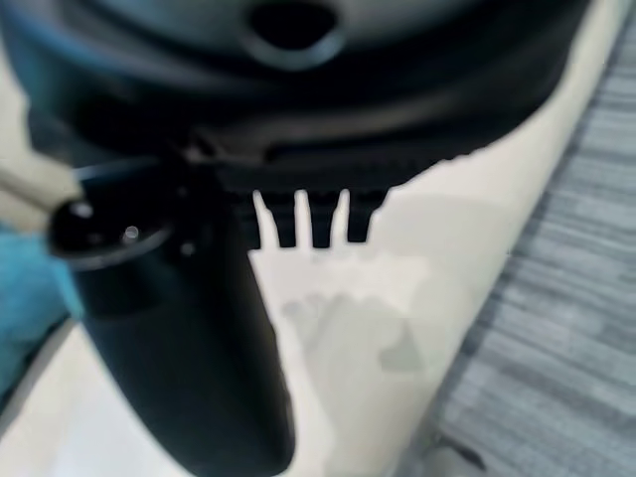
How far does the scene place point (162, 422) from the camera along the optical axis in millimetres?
73

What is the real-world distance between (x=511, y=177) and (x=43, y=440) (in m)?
0.59

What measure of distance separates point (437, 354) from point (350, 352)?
71 millimetres

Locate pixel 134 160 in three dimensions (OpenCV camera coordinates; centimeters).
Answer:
(-3.5, -1.7, 5.7)

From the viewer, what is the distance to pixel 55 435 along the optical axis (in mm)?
357

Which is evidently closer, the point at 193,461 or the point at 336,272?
the point at 193,461

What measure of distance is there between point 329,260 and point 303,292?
3.9cm

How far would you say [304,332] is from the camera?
274 millimetres

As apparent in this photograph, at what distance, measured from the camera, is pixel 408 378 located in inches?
9.53

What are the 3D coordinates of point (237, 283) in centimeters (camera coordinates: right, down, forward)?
(-1.9, 0.8, 7.2)

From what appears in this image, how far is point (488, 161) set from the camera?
25.9cm

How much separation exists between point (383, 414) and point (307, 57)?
257 millimetres

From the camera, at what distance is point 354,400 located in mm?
245

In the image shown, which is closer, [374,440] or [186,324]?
[186,324]

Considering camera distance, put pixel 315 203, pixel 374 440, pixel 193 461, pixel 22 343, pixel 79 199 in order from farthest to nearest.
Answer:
pixel 22 343 > pixel 374 440 > pixel 315 203 > pixel 193 461 > pixel 79 199

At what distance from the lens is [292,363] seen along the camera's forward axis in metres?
0.27

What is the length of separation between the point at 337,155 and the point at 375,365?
0.729 ft

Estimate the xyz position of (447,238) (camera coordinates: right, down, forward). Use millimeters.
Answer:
(111, -8, 255)

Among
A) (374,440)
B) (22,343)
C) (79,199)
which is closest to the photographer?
(79,199)

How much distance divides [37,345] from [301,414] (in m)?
0.37

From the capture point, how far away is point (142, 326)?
0.06 metres

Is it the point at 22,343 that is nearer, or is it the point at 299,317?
the point at 299,317

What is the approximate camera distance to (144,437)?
1.036 ft
